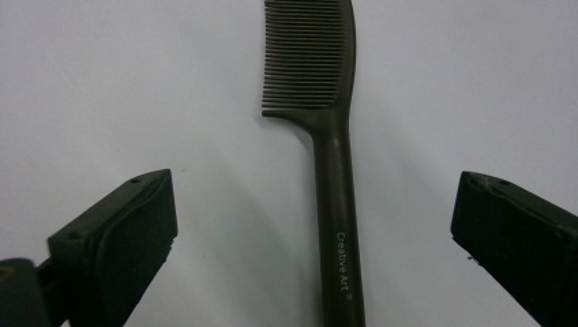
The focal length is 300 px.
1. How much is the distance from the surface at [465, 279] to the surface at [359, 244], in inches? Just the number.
2.5
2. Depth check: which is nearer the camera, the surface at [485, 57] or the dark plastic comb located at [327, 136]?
dark plastic comb located at [327, 136]
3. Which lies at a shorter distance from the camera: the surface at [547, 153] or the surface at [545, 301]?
surface at [545, 301]
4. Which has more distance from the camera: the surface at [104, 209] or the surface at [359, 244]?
surface at [359, 244]
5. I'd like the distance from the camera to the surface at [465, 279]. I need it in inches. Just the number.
6.3
